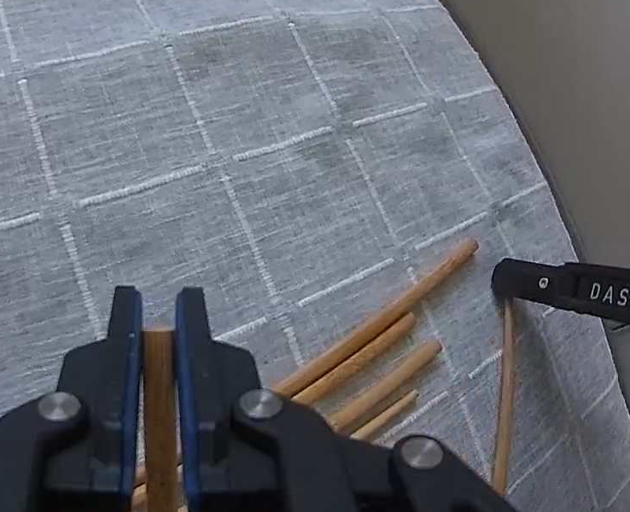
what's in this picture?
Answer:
A black gripper holds a wooden stick over a grey cloth, with more wooden sticks lying nearby and a black tool at the right.
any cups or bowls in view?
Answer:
No, there aren't any cups or bowls.
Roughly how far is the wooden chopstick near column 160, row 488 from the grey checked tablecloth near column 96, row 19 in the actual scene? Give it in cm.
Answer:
About 21.5cm apart.
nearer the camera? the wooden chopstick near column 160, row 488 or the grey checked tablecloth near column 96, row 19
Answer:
The wooden chopstick is closer.
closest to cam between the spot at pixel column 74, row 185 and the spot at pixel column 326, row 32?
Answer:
The spot at pixel column 74, row 185 is nearer.
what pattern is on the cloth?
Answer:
It has a grid of raised white lines.
